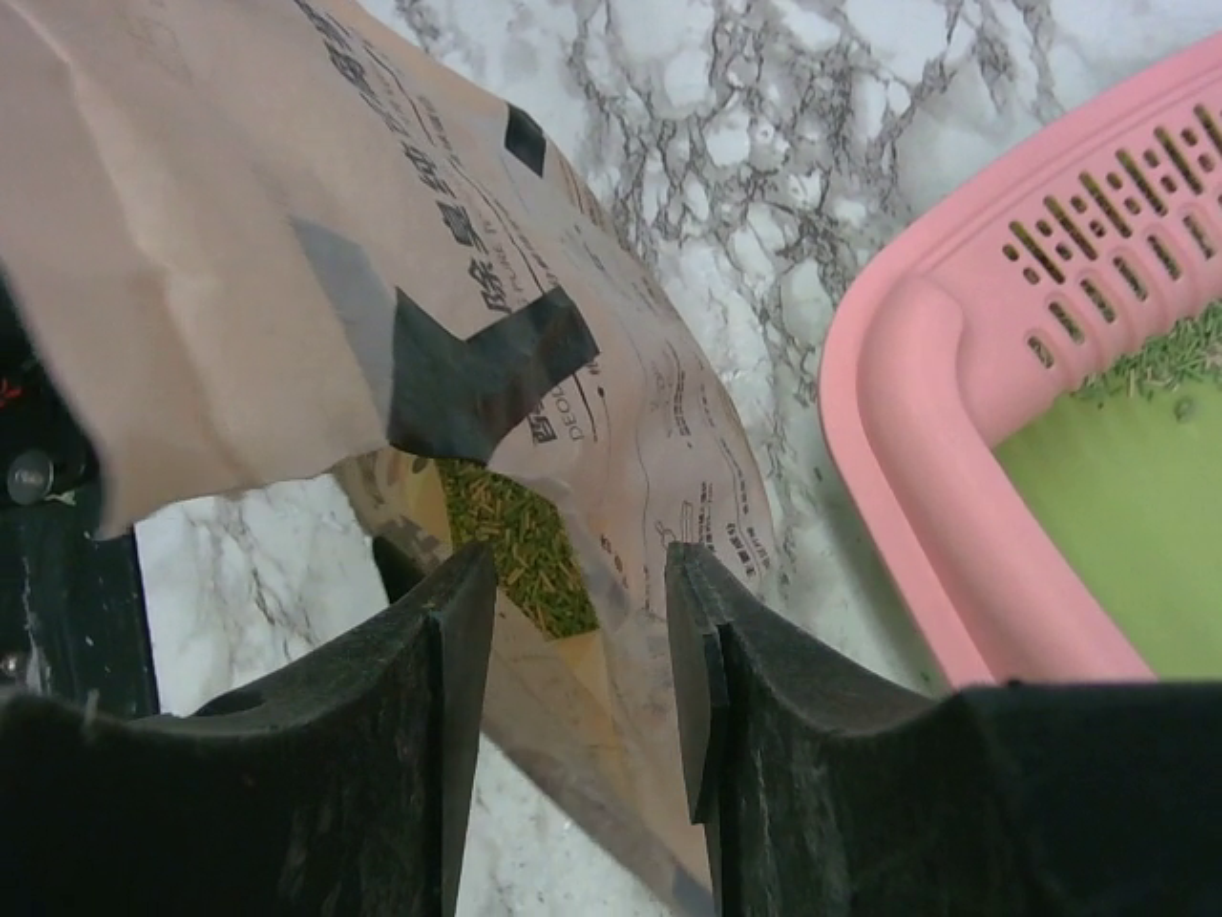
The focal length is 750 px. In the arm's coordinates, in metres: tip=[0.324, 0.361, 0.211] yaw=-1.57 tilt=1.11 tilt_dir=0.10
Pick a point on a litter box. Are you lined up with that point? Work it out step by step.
Litter box: pixel (1093, 256)
Spot straight below the gripper: (677, 594)
Error right in the image ≈ 0.146 m
Error up in the image ≈ 0.100 m
Image right, in the arm's axes = (cos(yaw), sin(yaw)) = (cos(-1.57), sin(-1.57)) = (0.001, -1.000)
Image up, in the arm's axes = (-sin(yaw), cos(yaw)) = (1.000, 0.001)
Move = error right × image right + error up × image up = 0.146 × (0.001, -1.000) + 0.100 × (1.000, 0.001) = (0.100, -0.146) m
Goal = tip + move = (0.324, 0.361) + (0.100, -0.146) = (0.424, 0.215) m
Length of the move = √(0.100² + (-0.146)²) = 0.177 m
Lined up (within 0.02 m)? 0.177 ≥ 0.02, so no
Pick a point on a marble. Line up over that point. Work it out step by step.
Marble: pixel (760, 142)
Spot straight below the gripper: (677, 594)
Error right in the image ≈ 0.048 m
Error up in the image ≈ 0.214 m
Image right, in the arm's axes = (cos(yaw), sin(yaw)) = (cos(-1.57), sin(-1.57)) = (0.001, -1.000)
Image up, in the arm's axes = (-sin(yaw), cos(yaw)) = (1.000, 0.001)
Move = error right × image right + error up × image up = 0.048 × (0.001, -1.000) + 0.214 × (1.000, 0.001) = (0.214, -0.048) m
Goal = tip + move = (0.324, 0.361) + (0.214, -0.048) = (0.538, 0.313) m
Length of the move = √(0.214² + (-0.048)²) = 0.219 m
Lined up before moving (within 0.02 m)? 0.219 ≥ 0.02, so no
